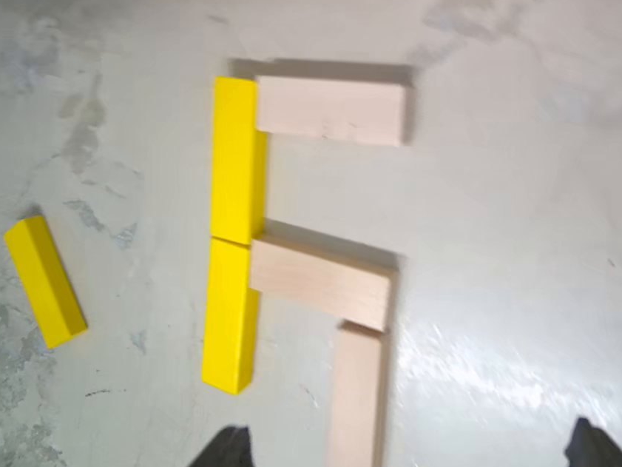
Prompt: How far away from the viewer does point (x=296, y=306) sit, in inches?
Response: 12.6 inches

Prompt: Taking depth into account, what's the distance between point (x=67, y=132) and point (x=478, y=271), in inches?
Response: 12.6 inches

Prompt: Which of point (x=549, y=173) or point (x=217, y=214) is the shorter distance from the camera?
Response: point (x=549, y=173)

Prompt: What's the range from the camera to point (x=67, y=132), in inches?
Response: 16.1 inches

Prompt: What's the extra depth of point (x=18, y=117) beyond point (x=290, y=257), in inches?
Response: 5.4 inches

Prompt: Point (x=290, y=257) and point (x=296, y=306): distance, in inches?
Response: 1.5 inches

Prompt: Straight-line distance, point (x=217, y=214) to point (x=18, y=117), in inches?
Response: 8.6 inches

